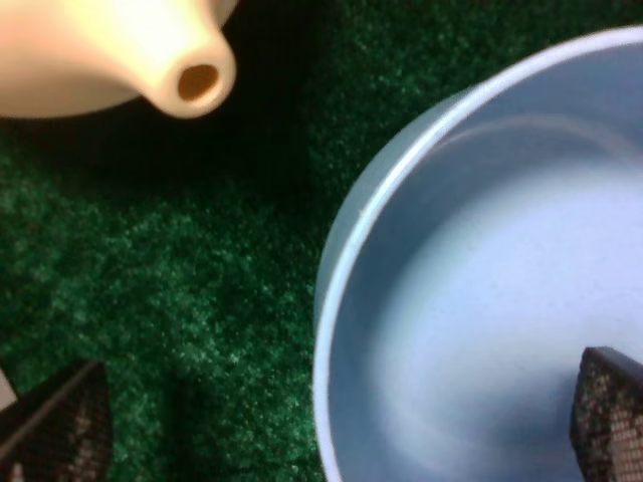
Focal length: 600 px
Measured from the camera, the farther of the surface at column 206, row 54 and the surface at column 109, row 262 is the surface at column 109, row 262.
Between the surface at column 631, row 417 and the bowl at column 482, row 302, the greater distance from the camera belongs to the bowl at column 482, row 302.
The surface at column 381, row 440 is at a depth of 14.3 centimeters.
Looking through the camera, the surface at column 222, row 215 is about 14.6 centimeters away.
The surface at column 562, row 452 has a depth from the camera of 15.9 centimeters.
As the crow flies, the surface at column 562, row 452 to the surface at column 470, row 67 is 10.1 centimeters.
